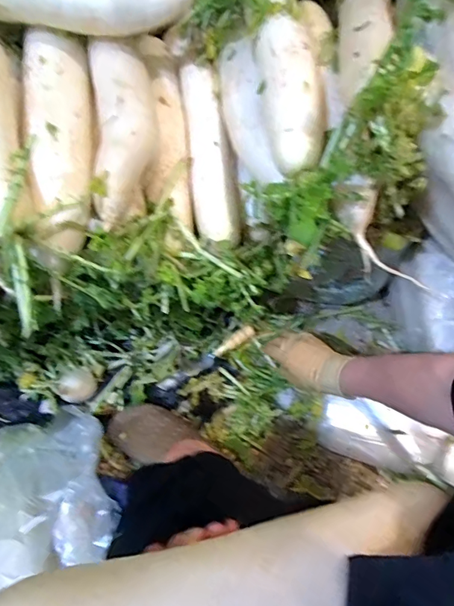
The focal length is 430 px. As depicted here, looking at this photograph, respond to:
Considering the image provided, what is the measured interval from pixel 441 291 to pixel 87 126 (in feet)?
1.771

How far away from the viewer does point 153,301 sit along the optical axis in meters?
0.557

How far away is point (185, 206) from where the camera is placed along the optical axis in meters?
0.563

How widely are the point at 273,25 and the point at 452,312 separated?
0.446 meters

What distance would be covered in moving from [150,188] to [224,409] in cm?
41.8

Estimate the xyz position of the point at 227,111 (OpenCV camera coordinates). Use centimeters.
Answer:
(0.1, -24.1, 53.7)

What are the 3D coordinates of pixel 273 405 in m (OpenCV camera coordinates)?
(0.085, 0.189, 0.782)

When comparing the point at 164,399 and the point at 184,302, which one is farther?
the point at 164,399

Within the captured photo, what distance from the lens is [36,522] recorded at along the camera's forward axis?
16.53 inches

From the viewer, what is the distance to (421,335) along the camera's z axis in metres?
0.688

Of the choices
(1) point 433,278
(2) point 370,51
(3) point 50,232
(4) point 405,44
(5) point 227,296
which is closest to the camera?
(4) point 405,44

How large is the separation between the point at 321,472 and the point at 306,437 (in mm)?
64

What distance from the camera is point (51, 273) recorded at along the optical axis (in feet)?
1.575

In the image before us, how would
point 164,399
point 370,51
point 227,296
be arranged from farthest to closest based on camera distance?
point 164,399, point 227,296, point 370,51

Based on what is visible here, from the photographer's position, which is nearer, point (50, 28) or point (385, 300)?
point (50, 28)

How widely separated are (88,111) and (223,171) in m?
0.180

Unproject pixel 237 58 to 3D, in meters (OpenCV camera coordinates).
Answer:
(0.013, -0.310, 0.538)

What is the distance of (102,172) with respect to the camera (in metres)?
0.470

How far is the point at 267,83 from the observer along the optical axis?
0.466 metres

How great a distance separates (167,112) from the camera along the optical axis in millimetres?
561

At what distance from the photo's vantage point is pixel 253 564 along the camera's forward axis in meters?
0.246

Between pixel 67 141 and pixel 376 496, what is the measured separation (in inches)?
18.86

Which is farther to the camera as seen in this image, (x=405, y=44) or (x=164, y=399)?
(x=164, y=399)
